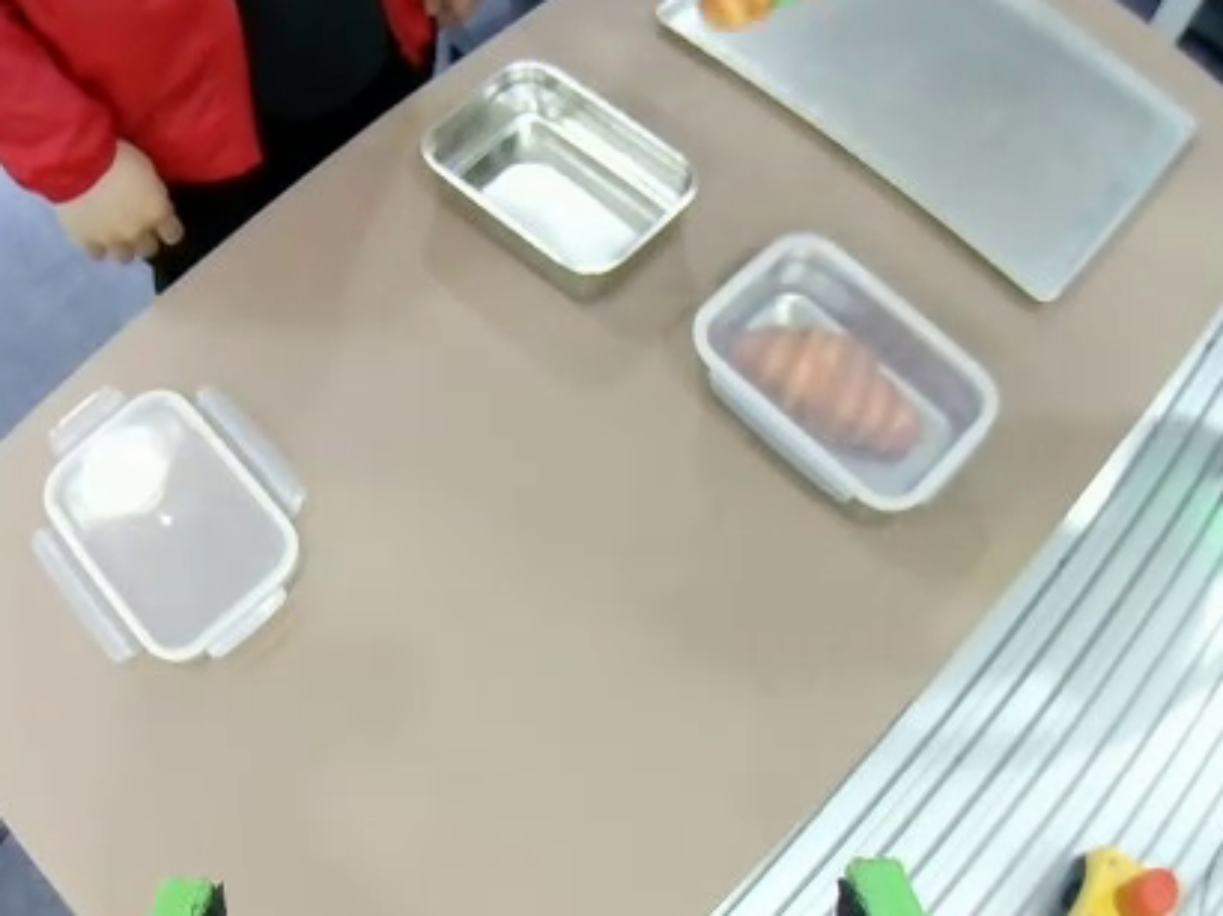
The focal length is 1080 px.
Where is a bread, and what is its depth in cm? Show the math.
Pixel: (818, 374)
Endpoints: (767, 329), (909, 448)
Span in pixels = √((909 - 767)² + (448 - 329)²) = 185 px
Physical span ≈ 13.0 cm
Depth = focal length × physical span / span in pixels = 1080 × 13.0 / 185 = 75.9 cm
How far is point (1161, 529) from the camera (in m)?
0.85
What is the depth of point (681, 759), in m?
0.68
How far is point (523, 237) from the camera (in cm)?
72.2
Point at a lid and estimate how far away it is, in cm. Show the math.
Pixel: (168, 523)
Endpoints: (97, 589), (243, 466)
Span in pixels = √((243 - 97)² + (589 - 466)²) = 191 px
Physical span ≈ 13.5 cm
Depth = focal length × physical span / span in pixels = 1080 × 13.5 / 191 = 76.3 cm
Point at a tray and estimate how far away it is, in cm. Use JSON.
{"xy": [926, 61], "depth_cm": 81.9}
